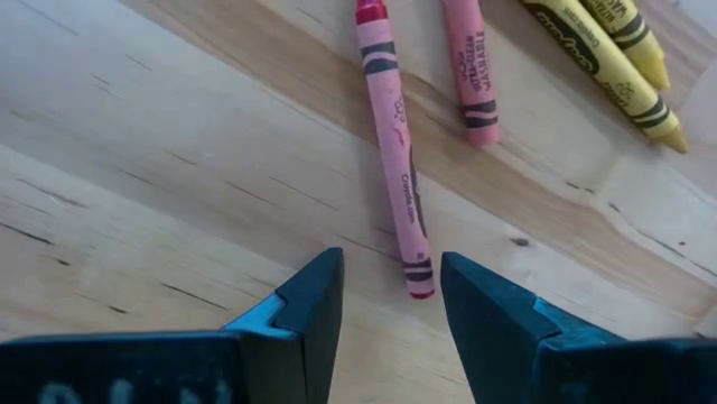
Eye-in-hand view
### how far away is point (164, 92) from point (34, 49)
1: 4.6 cm 2: 2.8 cm
2

### how far between point (567, 328) and point (240, 279)
1: 4.2 cm 2: 17.0 cm 3: 2.1 cm 4: 8.5 cm
4

### How far does point (413, 115) sit from point (467, 31)?
1: 2.4 cm 2: 1.4 cm 3: 0.8 cm 4: 0.4 cm
1

### the camera and point (240, 279) less than 4 cm apart?
1: Yes 2: No
2

